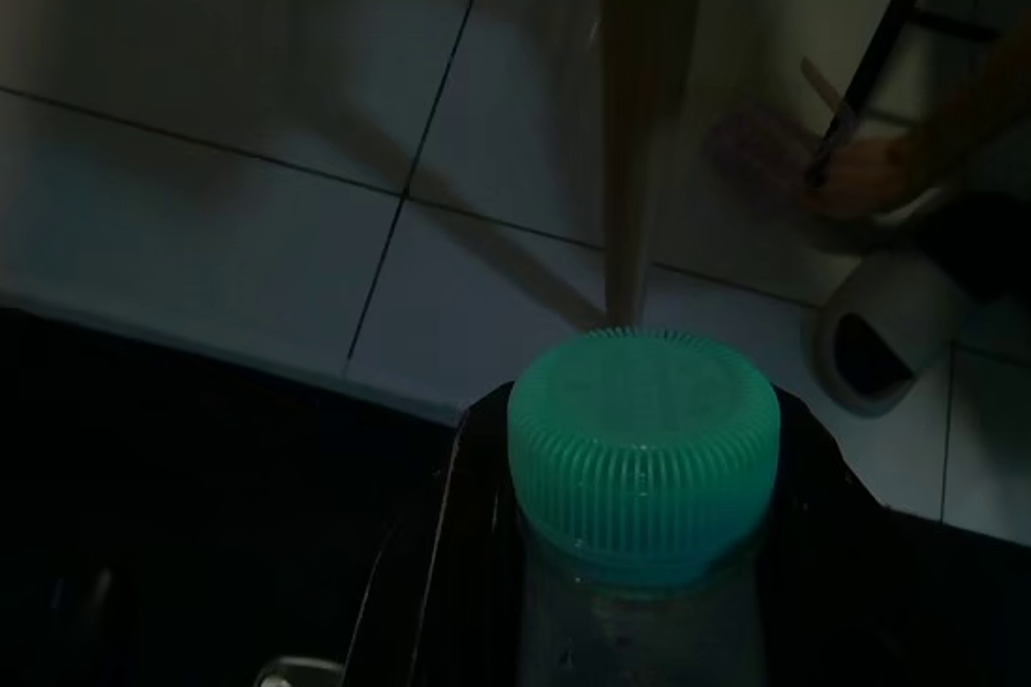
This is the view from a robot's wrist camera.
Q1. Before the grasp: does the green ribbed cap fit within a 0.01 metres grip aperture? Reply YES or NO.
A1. NO

